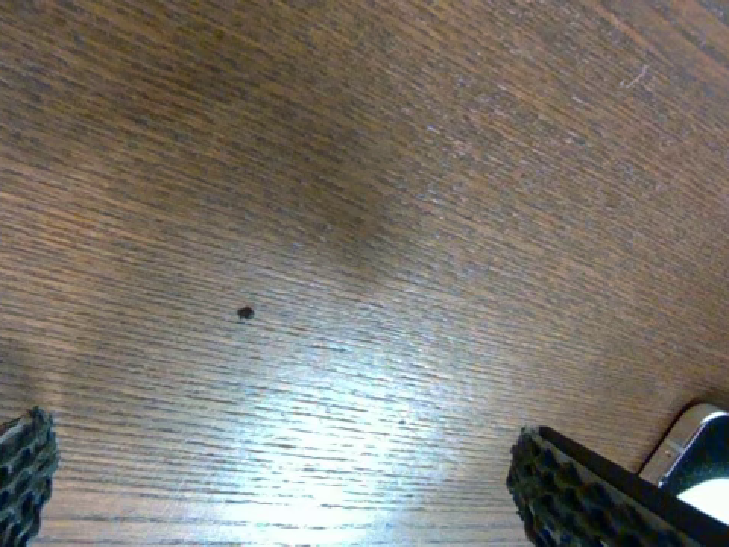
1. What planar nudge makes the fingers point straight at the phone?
right: 14.5 cm / down: 6.0 cm
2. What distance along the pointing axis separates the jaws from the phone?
5.2 cm
